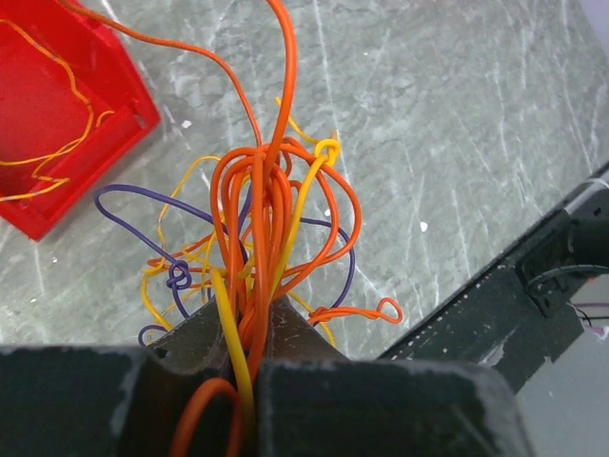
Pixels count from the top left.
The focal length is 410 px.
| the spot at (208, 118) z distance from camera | 0.34 metres |
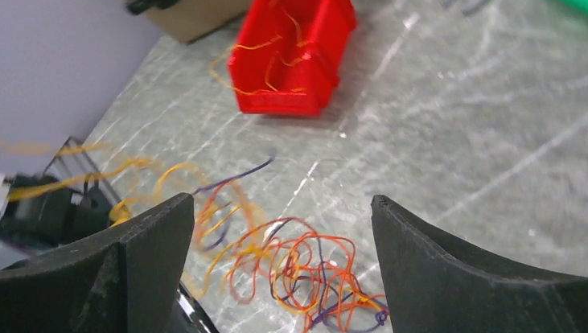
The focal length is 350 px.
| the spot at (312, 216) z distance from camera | 0.38 metres |
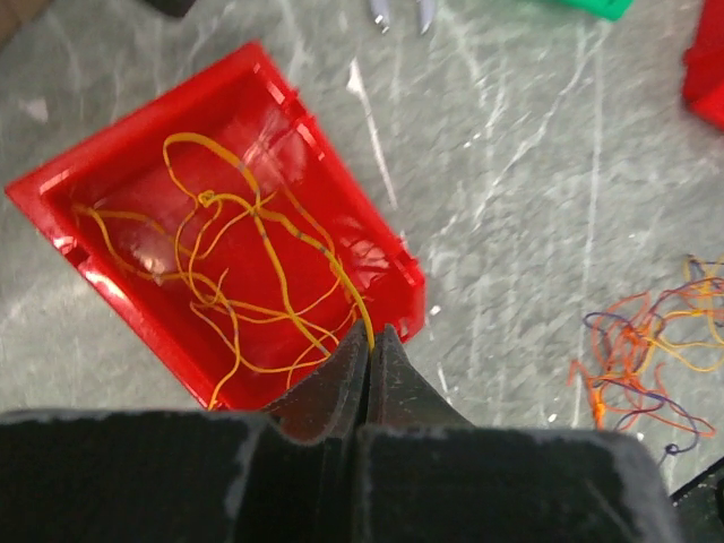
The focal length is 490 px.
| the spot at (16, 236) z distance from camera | 0.26 metres |
